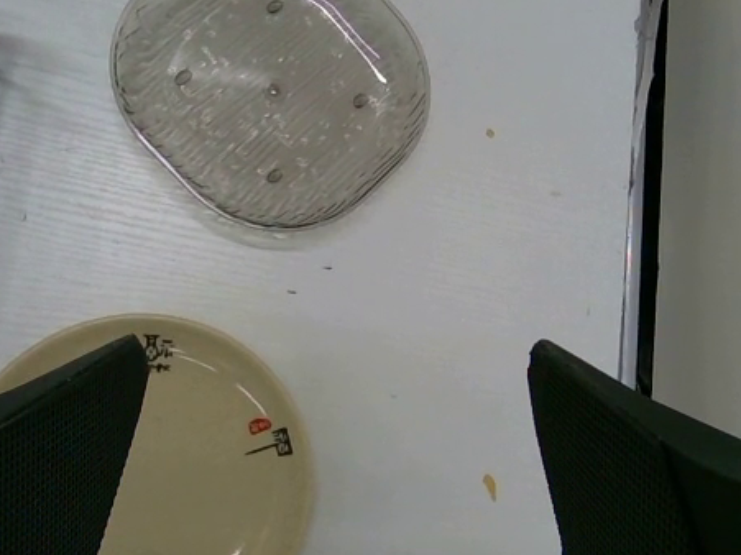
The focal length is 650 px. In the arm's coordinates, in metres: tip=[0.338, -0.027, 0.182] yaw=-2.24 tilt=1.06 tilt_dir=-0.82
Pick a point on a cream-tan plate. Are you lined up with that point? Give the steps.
Cream-tan plate: at (211, 511)
Spot straight below the gripper: (261, 367)
Error right in the picture ≈ -0.020 m
Error up in the picture ≈ -0.067 m
Picture right, in the arm's axes = (cos(yaw), sin(yaw)) = (cos(-2.24), sin(-2.24)) = (-0.620, -0.784)
Picture up, in the arm's axes = (-sin(yaw), cos(yaw)) = (0.784, -0.620)
Move = error right × picture right + error up × picture up = -0.020 × (-0.620, -0.784) + (-0.067) × (0.784, -0.620) = (-0.040, 0.057) m
Goal = tip + move = (0.338, -0.027) + (-0.040, 0.057) = (0.298, 0.030) m
Length of the move = √((-0.040)² + 0.057²) = 0.070 m
Lined up (within 0.02 m)? 0.070 ≥ 0.02, so no
